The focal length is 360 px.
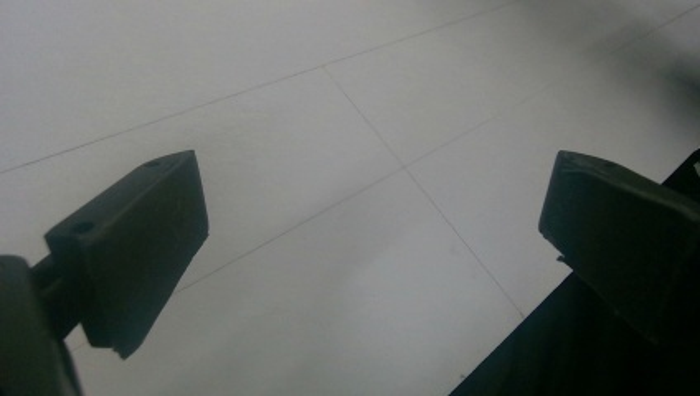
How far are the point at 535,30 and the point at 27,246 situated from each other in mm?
396

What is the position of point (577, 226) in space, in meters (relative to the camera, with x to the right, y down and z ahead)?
(0.052, 0.007, 0.082)

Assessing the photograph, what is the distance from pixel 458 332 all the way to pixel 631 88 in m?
0.292

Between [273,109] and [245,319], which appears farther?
[273,109]

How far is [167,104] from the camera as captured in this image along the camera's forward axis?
8.06 inches

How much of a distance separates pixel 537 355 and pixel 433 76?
194 mm

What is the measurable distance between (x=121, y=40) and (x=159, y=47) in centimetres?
2.2

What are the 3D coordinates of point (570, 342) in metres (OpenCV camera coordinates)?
(0.119, 0.078, 0.192)

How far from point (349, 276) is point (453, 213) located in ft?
0.250

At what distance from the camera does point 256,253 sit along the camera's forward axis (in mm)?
177

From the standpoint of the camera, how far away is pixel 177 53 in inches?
8.80

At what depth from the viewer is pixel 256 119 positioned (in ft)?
0.701

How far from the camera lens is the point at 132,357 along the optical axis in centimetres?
14.6

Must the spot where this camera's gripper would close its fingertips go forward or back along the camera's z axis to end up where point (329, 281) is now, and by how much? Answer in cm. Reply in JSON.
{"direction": "forward", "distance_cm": 7.1}

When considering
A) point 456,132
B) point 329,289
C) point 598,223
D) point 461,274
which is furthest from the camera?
point 456,132

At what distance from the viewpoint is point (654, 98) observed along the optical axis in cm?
31.9

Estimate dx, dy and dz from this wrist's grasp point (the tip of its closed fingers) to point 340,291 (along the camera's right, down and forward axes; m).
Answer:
(-0.009, 0.051, 0.070)

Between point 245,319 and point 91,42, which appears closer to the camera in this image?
point 245,319

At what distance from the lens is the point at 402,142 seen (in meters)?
0.231

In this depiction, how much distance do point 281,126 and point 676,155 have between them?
31.5 cm

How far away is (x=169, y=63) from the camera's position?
21.8 cm

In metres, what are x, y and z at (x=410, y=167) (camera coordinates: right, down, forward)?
(0.037, -0.019, 0.223)

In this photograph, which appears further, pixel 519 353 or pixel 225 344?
pixel 519 353

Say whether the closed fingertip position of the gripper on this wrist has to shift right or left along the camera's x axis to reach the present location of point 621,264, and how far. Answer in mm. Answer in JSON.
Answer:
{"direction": "right", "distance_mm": 50}

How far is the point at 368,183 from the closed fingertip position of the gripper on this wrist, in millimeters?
103

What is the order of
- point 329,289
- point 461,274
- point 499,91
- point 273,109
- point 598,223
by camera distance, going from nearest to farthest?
1. point 598,223
2. point 329,289
3. point 461,274
4. point 273,109
5. point 499,91

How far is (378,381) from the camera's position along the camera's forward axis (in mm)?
163
